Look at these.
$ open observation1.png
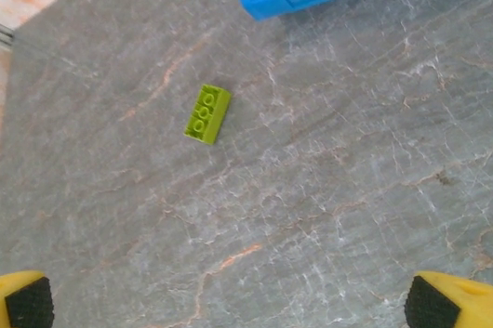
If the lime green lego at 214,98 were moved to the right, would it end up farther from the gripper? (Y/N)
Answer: N.
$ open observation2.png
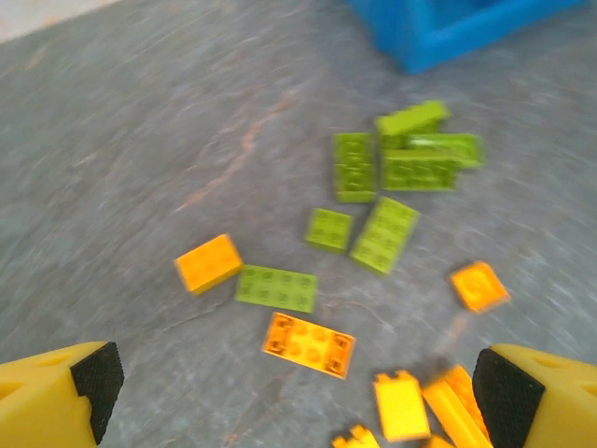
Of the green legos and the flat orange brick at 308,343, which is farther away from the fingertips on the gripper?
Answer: green legos
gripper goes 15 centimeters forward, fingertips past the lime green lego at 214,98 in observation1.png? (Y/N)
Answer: N.
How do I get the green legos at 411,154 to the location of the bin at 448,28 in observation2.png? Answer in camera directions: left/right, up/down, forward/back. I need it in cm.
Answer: right 4.2, then up 12.4, then forward 2.1
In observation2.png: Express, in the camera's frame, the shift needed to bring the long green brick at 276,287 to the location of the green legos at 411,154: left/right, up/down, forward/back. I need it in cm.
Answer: right 11.9, then up 11.5, then forward 1.5
